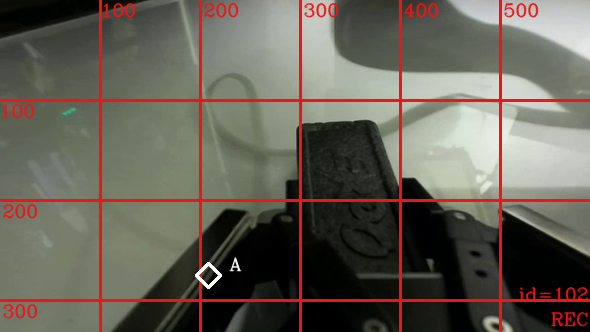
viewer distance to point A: 9 cm
